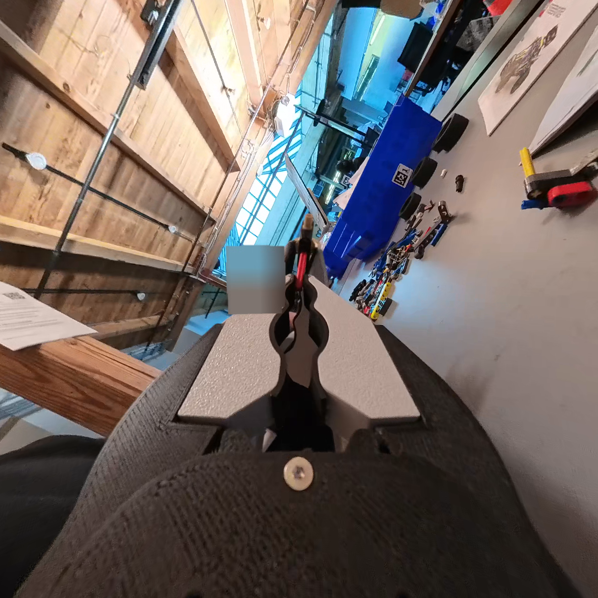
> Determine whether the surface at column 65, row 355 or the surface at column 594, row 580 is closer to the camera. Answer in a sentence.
It looks like the surface at column 594, row 580 is nearer.
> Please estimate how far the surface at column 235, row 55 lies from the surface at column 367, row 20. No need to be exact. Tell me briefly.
About 295 centimetres, straight-line.
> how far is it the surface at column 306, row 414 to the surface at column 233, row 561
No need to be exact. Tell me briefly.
Around 17 centimetres.
